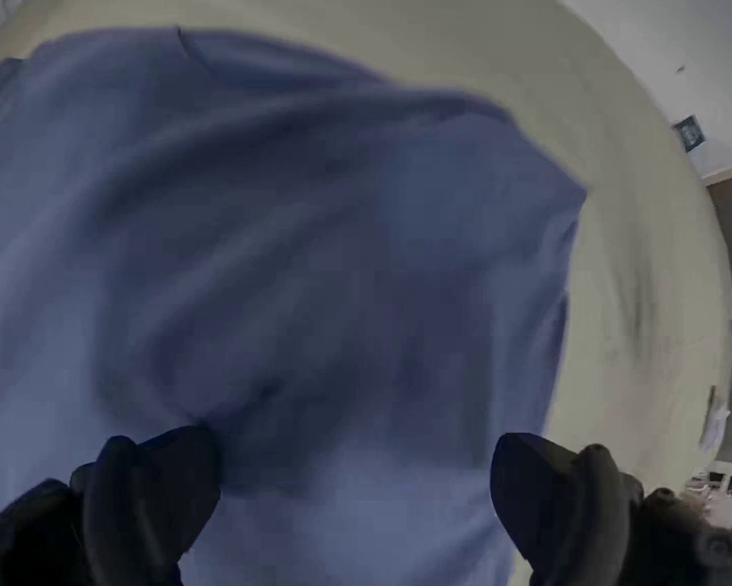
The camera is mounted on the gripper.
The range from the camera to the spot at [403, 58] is 12 cm.
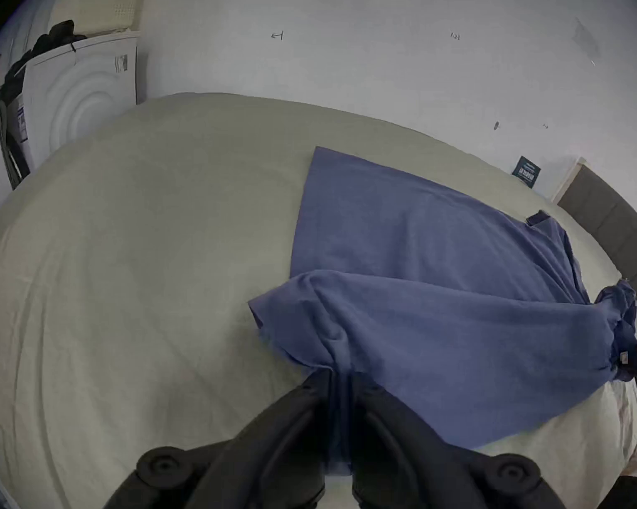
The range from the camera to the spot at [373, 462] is 6 cm.
